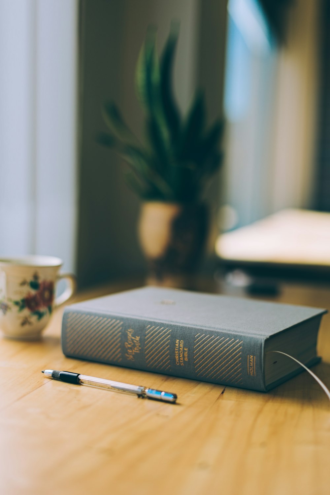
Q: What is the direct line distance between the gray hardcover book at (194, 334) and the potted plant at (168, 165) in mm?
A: about 592 millimetres
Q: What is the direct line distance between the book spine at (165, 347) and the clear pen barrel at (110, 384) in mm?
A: about 73 millimetres
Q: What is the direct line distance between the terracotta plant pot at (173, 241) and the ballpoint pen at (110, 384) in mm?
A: about 588 millimetres
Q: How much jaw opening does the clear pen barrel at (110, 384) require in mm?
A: about 9 millimetres
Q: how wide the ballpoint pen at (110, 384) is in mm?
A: about 9 millimetres
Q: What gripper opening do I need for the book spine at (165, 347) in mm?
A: about 51 millimetres
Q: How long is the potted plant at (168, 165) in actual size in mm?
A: about 445 millimetres
